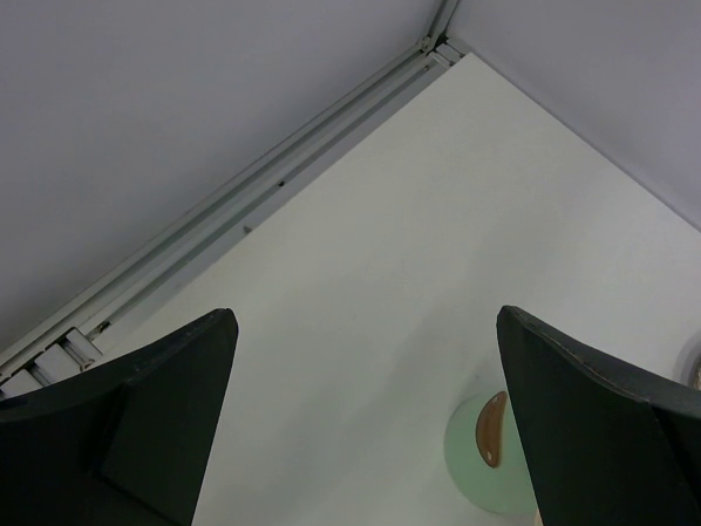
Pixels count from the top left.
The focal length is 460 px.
which is nearer, the surface at 124,449 or the surface at 472,353
the surface at 124,449
which is nearer, the surface at 566,70 or the surface at 371,394
the surface at 371,394
which is nearer, the surface at 620,81 or the surface at 120,450
the surface at 120,450
